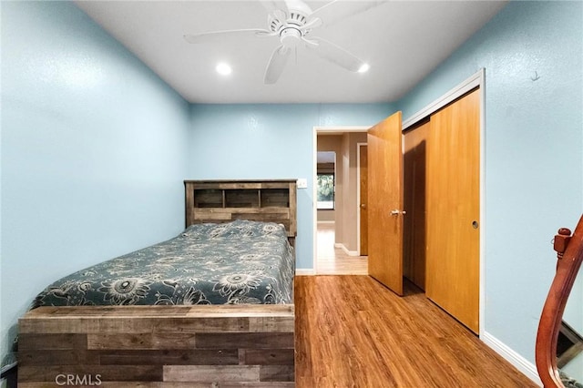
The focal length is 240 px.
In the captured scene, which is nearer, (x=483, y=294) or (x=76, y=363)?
(x=76, y=363)

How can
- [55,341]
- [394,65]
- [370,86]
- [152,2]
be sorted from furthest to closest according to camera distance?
[370,86], [394,65], [152,2], [55,341]

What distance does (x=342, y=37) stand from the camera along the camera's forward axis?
1.86m

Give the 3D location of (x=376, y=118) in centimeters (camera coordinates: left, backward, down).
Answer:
(-118, -332, -104)

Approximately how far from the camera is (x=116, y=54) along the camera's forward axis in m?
1.90

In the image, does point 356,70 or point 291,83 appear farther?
point 291,83

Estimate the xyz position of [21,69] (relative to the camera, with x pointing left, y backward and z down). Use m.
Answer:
(1.40, -1.24, -0.64)

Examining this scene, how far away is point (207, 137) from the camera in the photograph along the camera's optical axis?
10.8 ft

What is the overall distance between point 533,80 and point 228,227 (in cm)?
274

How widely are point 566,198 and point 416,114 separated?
5.68 ft

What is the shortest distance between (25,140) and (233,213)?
2018mm

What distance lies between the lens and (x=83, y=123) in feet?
5.23

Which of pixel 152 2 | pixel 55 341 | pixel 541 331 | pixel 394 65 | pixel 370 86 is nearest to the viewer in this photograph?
pixel 541 331

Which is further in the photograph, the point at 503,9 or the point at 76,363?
the point at 503,9

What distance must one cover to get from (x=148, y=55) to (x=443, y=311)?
140 inches

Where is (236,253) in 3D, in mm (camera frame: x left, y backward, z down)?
(430, -1872, 466)

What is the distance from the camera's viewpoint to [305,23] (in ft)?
4.48

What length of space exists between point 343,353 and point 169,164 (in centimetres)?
248

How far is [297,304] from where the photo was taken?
2.36 metres

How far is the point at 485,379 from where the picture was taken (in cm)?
142

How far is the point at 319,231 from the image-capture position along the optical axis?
291 inches

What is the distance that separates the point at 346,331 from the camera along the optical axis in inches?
74.5

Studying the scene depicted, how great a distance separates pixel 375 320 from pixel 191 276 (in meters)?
1.61
